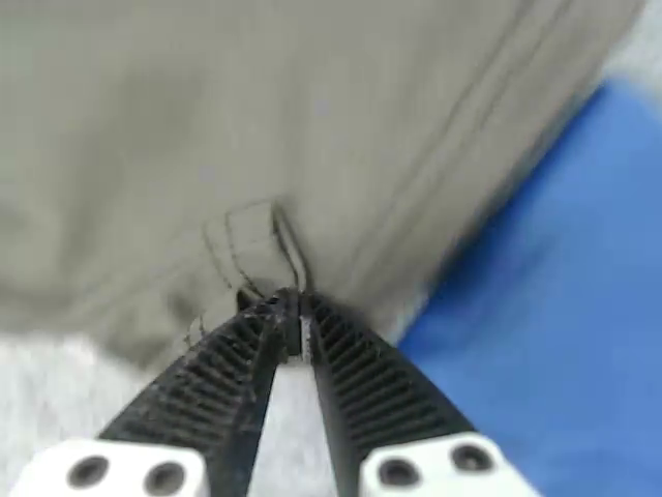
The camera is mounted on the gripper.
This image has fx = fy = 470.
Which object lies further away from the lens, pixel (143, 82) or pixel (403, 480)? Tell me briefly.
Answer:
My answer is pixel (143, 82).
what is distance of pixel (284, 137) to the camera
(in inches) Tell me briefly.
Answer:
Its depth is about 4.8 inches.
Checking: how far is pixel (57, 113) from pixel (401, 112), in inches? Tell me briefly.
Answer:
Estimated: 3.5 inches.
